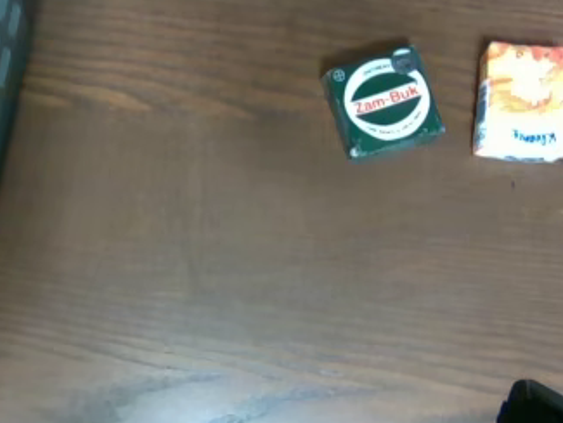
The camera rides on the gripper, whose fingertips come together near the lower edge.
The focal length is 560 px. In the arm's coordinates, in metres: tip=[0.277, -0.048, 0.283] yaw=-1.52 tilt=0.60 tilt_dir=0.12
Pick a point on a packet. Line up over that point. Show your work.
Packet: pixel (522, 127)
Where the gripper would land: (241, 327)
Offset right in the picture ≈ 0.181 m
Offset up in the picture ≈ 0.131 m
Picture right, in the arm's axes = (cos(yaw), sin(yaw)) = (cos(-1.52), sin(-1.52)) = (0.051, -0.999)
Picture up, in the arm's axes = (-sin(yaw), cos(yaw)) = (0.999, 0.051)
Move = offset right × picture right + offset up × picture up = 0.181 × (0.051, -0.999) + 0.131 × (0.999, 0.051) = (0.140, -0.174) m
Target = tip + move = (0.277, -0.048) + (0.140, -0.174) = (0.417, -0.222) m
Distance to move = √(0.140² + (-0.174)²) = 0.223 m
Already lined up (within 0.02 m)? 0.223 ≥ 0.02, so no
